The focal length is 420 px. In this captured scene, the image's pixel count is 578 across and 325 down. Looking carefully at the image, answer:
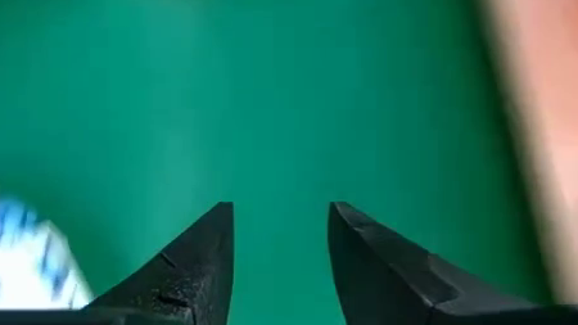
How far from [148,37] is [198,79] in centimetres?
4.1

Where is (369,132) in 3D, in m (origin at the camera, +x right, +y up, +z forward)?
(0.046, 0.017, 0.247)

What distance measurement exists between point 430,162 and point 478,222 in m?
0.042

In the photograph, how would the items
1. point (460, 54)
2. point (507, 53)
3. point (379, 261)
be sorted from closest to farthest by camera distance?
point (379, 261) → point (507, 53) → point (460, 54)

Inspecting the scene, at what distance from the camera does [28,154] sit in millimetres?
229

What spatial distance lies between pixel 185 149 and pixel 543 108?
7.26 inches

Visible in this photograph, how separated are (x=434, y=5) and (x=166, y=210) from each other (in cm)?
20.3

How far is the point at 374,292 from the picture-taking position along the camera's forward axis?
81 mm

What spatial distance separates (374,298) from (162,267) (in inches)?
1.58

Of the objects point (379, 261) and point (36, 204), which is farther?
point (36, 204)

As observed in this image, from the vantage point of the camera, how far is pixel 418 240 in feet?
0.783

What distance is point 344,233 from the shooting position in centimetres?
9.4

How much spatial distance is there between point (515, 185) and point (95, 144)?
9.48 inches

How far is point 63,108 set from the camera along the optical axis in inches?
9.26

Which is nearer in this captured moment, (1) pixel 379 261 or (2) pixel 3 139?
(1) pixel 379 261

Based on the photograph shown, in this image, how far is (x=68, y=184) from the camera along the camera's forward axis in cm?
22.9

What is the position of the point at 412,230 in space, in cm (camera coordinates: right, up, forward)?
(6.8, -3.8, 23.9)

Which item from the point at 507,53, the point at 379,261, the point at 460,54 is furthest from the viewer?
the point at 460,54

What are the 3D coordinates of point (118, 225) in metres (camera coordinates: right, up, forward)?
(-0.096, -0.035, 0.227)

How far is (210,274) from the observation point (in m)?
0.068

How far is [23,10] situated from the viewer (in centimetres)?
24.3

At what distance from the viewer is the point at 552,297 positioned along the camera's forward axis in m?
0.240
